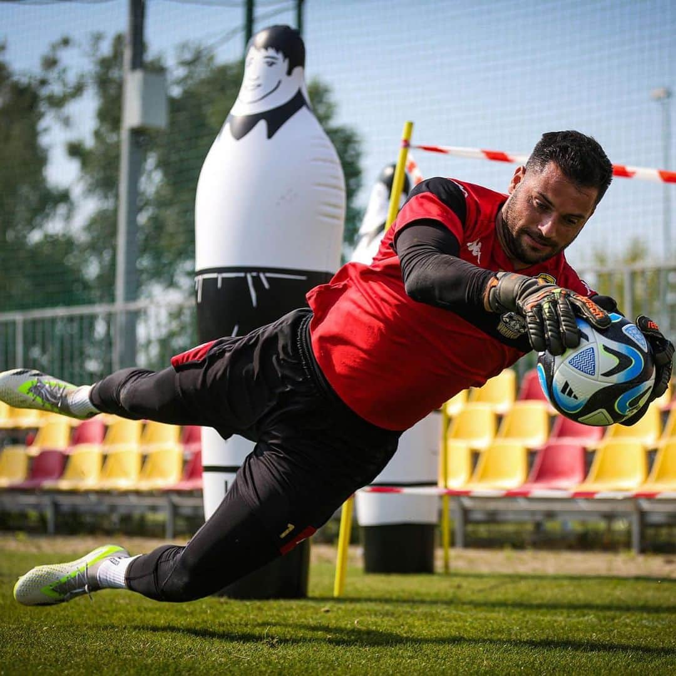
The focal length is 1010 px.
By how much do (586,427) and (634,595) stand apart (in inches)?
138

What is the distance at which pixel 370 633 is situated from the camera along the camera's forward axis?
160 inches

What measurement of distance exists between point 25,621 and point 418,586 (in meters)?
2.70

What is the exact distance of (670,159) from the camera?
38.2 feet

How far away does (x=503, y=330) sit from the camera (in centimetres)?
298

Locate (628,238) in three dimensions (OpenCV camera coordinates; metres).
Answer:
(3.28, -1.13, 11.45)

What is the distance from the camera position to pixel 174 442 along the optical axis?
11375 millimetres

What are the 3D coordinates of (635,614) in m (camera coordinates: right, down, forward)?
(1.43, 1.33, 4.86)

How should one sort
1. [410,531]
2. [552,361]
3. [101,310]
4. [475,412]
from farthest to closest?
[101,310], [475,412], [410,531], [552,361]

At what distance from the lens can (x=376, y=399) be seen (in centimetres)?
331

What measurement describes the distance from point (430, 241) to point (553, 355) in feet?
1.71

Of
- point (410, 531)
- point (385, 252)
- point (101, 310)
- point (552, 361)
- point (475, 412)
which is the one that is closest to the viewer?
point (552, 361)

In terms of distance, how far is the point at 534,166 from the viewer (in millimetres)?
3166

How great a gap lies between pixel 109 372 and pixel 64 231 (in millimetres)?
16140

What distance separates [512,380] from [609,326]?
7.35 meters

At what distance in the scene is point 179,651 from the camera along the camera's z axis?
11.5 feet

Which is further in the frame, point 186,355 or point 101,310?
point 101,310

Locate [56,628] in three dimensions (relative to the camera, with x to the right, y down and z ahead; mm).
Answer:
(-1105, 1139, 3971)

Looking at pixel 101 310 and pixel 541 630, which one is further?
pixel 101 310

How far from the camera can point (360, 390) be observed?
3.31m

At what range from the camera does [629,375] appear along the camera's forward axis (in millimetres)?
2793

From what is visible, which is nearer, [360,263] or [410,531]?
[360,263]

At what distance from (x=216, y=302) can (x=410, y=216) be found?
2.31m
